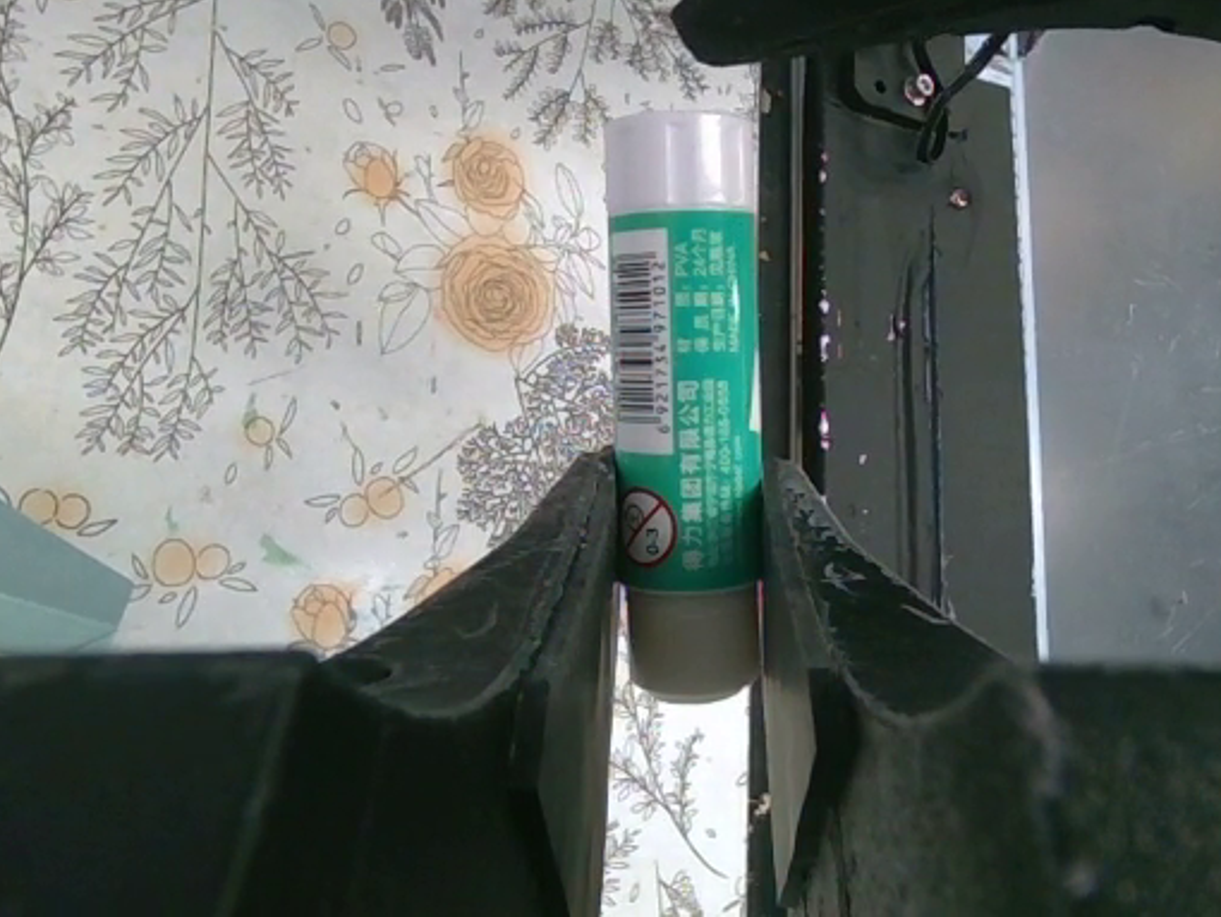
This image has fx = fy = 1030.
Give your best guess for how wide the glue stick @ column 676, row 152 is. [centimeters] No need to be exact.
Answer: 2 centimeters
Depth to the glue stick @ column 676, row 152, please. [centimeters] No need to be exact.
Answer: 13 centimeters
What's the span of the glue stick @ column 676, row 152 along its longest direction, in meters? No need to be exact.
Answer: 0.07 meters
